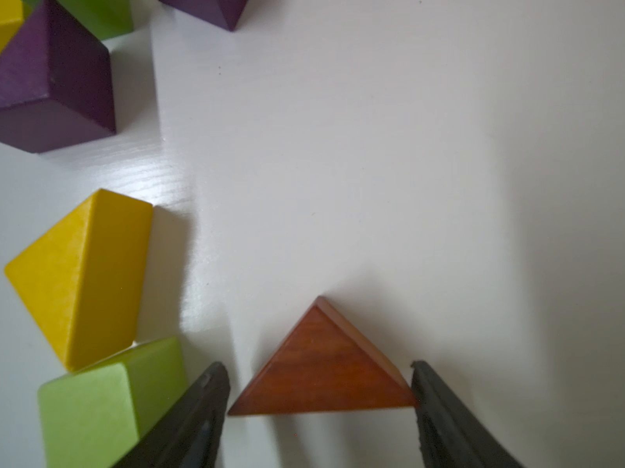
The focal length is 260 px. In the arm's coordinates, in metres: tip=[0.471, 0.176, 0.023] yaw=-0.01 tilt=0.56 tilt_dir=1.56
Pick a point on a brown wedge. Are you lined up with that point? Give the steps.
Brown wedge: at (324, 376)
Spot straight below the gripper: (317, 378)
Error right in the picture ≈ 0.003 m
Error up in the picture ≈ 0.004 m
Picture right, in the arm's axes = (cos(yaw), sin(yaw)) = (cos(-0.01), sin(-0.01)) = (1.000, -0.010)
Picture up, in the arm's axes = (-sin(yaw), cos(yaw)) = (0.010, 1.000)
Move = error right * picture right + error up * picture up = 0.003 * (1.000, -0.010) + 0.004 * (0.010, 1.000) = (0.003, 0.004) m
Target = tip + move = (0.471, 0.176) + (0.003, 0.004) = (0.474, 0.180) m
Distance to move = sqrt(0.003^2 + 0.004^2) = 0.005 m
Lined up (within 0.02 m)? 0.005 < 0.02, so yes
